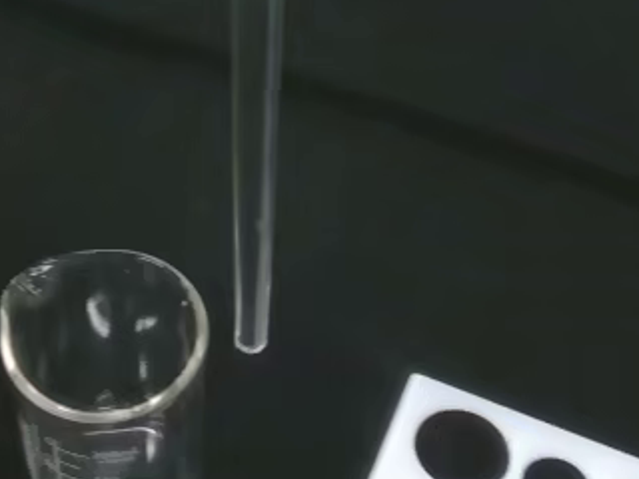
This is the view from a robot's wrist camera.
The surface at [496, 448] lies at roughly 0.402m from the camera.
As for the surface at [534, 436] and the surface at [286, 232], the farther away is the surface at [286, 232].
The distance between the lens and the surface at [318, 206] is 0.573m.
